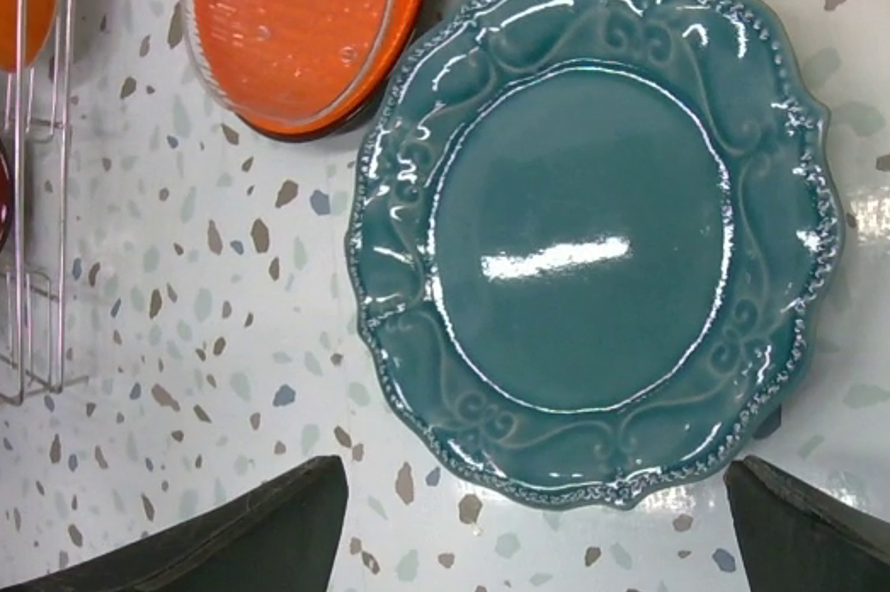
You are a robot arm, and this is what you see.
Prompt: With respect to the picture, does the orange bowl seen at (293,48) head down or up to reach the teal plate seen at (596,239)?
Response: down

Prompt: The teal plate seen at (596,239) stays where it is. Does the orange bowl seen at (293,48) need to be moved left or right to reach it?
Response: right

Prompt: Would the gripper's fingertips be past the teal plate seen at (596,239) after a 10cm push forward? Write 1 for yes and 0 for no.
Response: 0

